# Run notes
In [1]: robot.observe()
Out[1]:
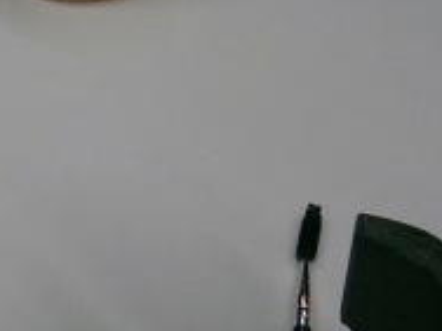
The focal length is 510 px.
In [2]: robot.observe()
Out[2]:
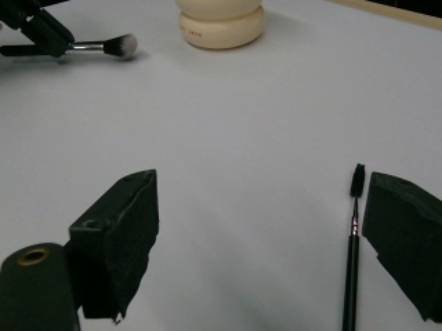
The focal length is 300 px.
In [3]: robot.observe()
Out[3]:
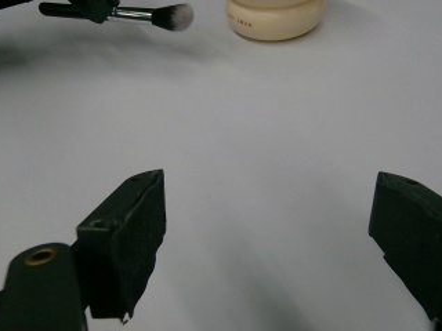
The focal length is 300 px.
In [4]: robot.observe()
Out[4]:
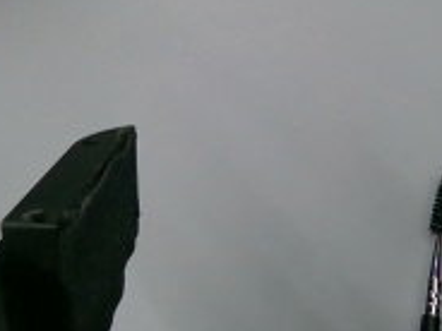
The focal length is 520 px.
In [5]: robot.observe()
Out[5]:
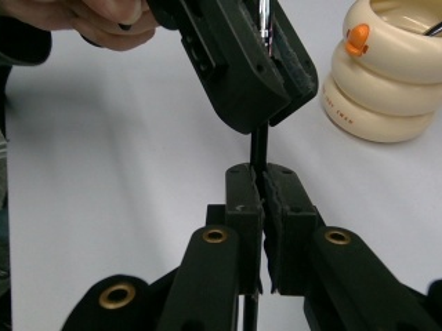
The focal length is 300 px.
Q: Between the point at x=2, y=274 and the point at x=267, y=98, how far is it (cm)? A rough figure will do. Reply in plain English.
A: Roughly 28 cm in a straight line.
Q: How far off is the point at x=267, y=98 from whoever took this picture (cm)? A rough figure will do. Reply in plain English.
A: Maybe 10 cm.
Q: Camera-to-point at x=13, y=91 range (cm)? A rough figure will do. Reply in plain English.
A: 31 cm, roughly.
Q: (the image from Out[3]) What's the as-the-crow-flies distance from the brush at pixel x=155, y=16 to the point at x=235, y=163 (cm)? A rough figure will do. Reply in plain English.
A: Roughly 15 cm in a straight line.
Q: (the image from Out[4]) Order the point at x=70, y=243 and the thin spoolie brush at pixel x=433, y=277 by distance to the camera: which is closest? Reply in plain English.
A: the point at x=70, y=243
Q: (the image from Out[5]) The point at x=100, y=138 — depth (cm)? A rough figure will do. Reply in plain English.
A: I'd estimate 28 cm.
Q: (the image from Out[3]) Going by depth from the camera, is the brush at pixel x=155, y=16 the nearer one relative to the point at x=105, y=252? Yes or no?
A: no
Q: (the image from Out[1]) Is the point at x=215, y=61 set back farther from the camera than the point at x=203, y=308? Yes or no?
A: yes
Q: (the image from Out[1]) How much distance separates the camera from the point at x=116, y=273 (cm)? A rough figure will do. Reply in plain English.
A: Depth: 18 cm.
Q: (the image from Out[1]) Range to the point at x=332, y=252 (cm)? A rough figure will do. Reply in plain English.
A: It's about 21 cm away.
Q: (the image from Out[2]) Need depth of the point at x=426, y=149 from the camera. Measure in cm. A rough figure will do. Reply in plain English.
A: Its depth is about 21 cm.
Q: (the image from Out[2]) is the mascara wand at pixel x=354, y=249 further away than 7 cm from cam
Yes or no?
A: yes
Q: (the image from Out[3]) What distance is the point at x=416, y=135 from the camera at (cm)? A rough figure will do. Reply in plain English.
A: The depth is 20 cm.
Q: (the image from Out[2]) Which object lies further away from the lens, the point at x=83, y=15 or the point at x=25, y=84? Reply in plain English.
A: The point at x=83, y=15.
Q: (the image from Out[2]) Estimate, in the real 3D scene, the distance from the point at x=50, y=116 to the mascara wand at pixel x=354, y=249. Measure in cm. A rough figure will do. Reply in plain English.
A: ~27 cm
